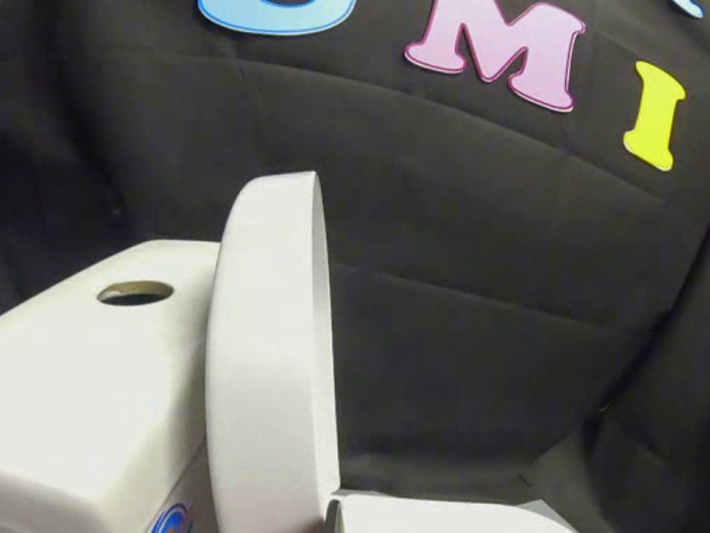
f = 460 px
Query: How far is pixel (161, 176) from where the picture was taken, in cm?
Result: 74.6 cm
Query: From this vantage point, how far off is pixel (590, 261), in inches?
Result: 36.4 in
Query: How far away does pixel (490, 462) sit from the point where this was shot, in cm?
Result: 107.4 cm
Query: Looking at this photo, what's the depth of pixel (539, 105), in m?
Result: 0.823 m
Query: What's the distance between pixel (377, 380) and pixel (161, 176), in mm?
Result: 631 mm
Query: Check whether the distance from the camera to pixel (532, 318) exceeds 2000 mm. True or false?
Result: false
